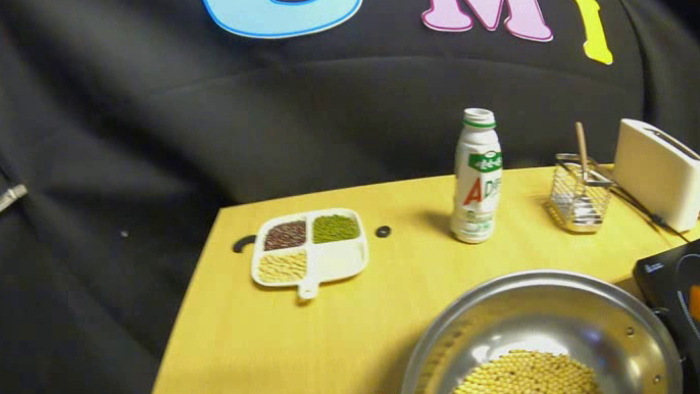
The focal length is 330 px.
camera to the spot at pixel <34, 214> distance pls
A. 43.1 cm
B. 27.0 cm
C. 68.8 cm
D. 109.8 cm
A
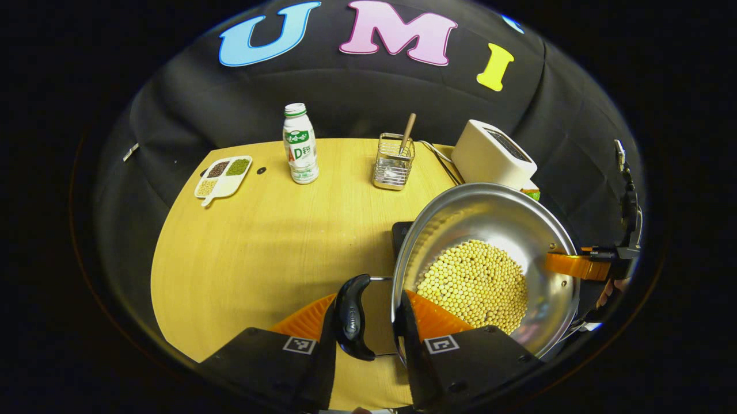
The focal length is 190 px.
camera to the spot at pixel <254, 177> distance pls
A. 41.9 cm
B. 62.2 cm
A
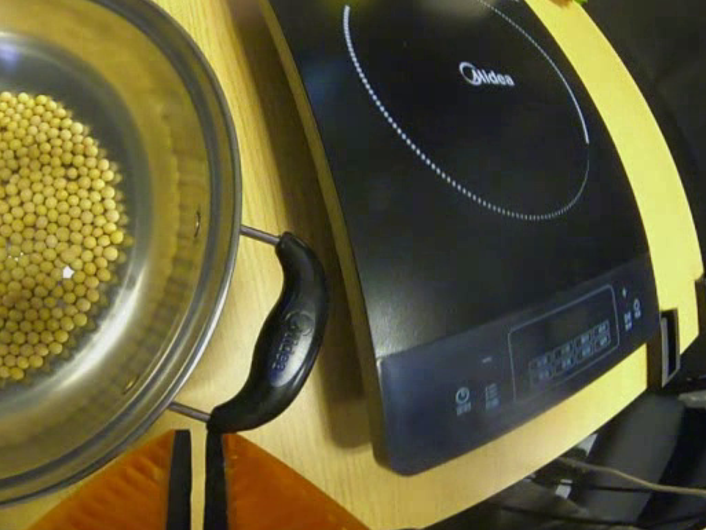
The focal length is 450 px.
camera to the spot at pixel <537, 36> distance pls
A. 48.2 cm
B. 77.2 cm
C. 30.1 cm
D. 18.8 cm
C
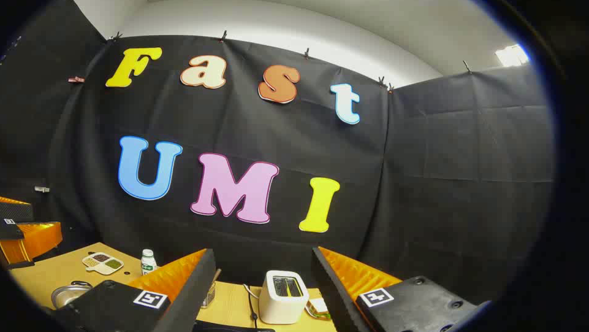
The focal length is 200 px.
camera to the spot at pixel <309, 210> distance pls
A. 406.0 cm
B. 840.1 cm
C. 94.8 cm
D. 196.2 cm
C
